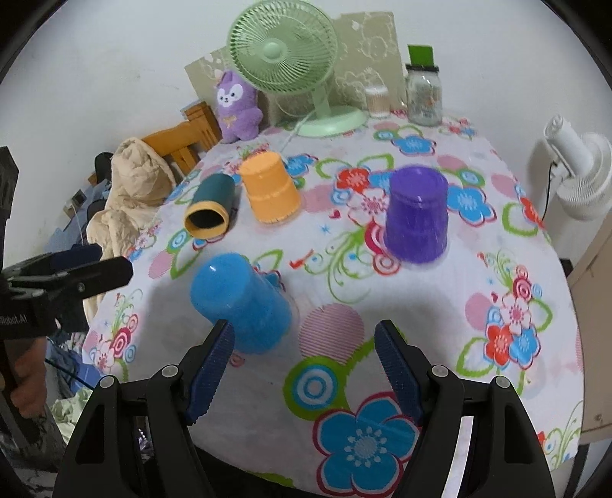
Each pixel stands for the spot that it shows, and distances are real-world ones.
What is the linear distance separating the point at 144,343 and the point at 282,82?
0.48 metres

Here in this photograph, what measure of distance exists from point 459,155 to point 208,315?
0.43 m

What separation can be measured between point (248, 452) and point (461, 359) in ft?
0.63

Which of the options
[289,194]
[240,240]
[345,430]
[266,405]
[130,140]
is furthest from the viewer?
[130,140]

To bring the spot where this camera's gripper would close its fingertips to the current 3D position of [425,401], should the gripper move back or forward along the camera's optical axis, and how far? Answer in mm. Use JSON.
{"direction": "back", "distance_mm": 70}

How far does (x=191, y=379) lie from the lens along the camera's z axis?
0.224ft

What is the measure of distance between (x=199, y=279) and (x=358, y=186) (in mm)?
245

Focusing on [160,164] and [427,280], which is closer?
[427,280]

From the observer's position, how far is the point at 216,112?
0.60 metres

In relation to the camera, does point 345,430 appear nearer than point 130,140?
Yes

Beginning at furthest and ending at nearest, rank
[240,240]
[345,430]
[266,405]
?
[240,240] → [266,405] → [345,430]

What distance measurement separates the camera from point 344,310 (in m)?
0.21

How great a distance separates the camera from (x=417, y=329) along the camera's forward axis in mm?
179

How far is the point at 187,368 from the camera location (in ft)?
0.24

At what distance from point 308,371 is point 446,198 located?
18.5cm

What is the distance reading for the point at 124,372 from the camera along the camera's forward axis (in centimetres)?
21.8

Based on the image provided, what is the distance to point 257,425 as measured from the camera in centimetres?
16.1

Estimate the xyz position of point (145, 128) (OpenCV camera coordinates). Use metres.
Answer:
(-0.610, -0.514, 0.645)

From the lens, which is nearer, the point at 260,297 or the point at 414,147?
the point at 260,297

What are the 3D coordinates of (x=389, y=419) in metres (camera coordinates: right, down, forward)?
(0.064, 0.119, 0.141)

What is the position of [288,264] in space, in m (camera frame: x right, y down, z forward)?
(-0.017, 0.002, 0.260)

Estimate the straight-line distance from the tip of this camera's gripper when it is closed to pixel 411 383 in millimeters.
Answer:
72

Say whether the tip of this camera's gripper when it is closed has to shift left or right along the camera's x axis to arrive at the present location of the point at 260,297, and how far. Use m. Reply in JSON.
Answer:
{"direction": "left", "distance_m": 0.032}

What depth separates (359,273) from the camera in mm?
228

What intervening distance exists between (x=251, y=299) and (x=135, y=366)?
0.22 meters

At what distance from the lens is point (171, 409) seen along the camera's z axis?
0.170 feet

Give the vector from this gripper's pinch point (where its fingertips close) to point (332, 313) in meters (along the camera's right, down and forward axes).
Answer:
(0.025, 0.010, 0.081)
